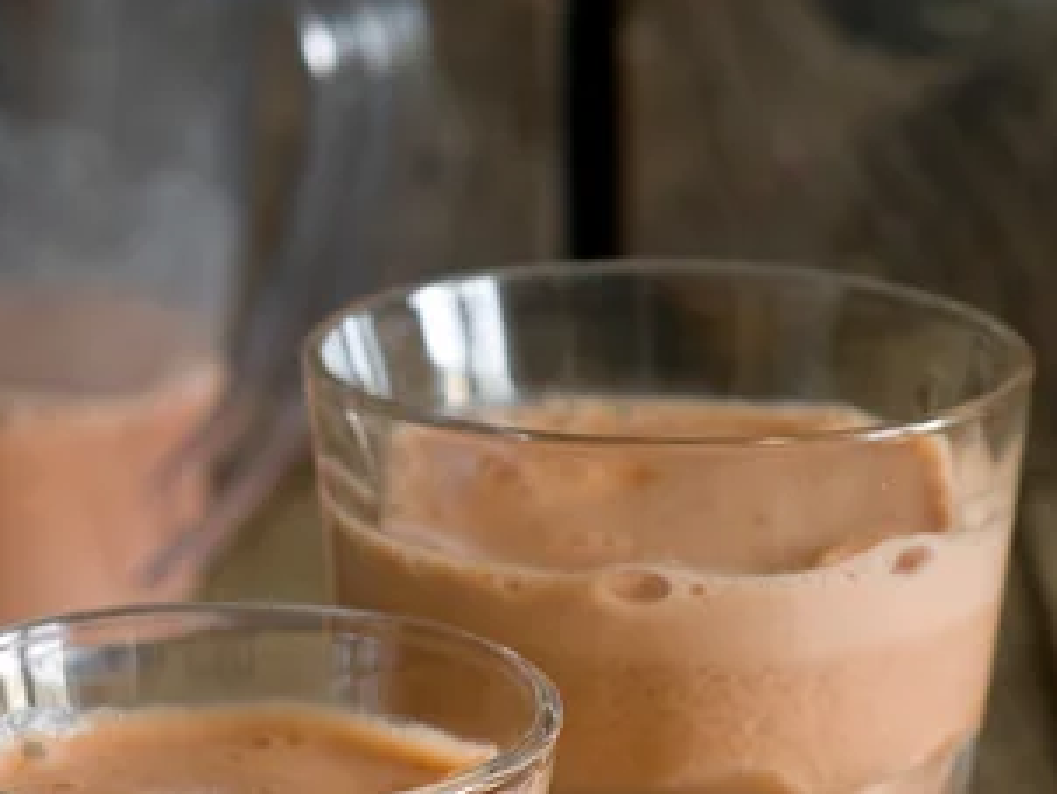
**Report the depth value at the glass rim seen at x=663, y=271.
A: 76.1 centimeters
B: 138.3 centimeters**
A

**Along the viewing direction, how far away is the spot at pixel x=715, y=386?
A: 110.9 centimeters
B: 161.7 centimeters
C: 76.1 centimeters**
C

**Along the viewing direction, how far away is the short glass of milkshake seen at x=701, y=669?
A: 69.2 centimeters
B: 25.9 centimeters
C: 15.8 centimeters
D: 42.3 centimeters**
A

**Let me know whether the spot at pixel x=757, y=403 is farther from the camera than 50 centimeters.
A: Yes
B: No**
A

